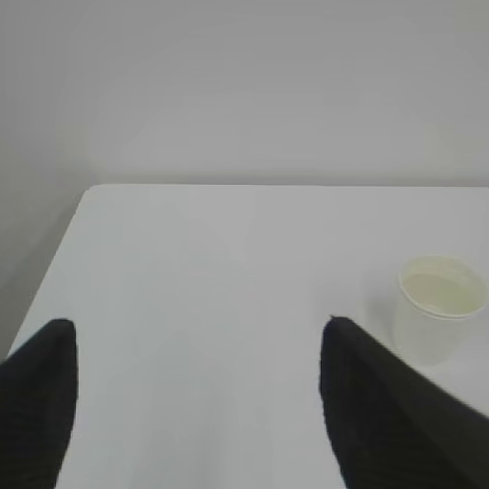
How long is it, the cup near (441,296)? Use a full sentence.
The estimate for the length of the cup near (441,296) is 99 millimeters.
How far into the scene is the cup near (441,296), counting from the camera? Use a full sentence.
The cup near (441,296) has a depth from the camera of 479 millimeters.
